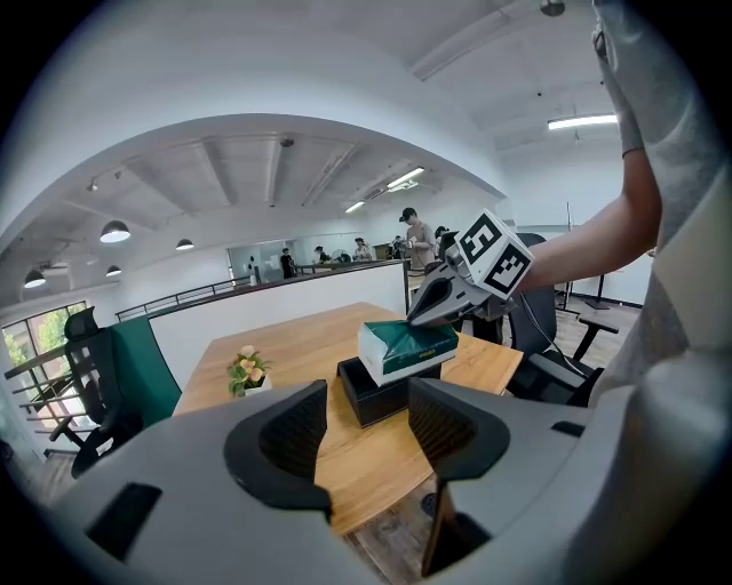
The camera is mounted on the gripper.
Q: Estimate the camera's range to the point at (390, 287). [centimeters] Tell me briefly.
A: The point at (390, 287) lies at roughly 140.6 centimeters from the camera.
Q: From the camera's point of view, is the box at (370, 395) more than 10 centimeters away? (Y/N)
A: Y
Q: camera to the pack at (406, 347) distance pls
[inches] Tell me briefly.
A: The pack at (406, 347) is at a depth of 9.2 inches.
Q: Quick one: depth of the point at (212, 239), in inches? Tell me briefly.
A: The camera sees the point at (212, 239) at a depth of 178.9 inches.
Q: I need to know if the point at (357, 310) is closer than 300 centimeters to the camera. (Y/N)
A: Y
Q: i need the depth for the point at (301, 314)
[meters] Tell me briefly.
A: The camera sees the point at (301, 314) at a depth of 1.062 meters.
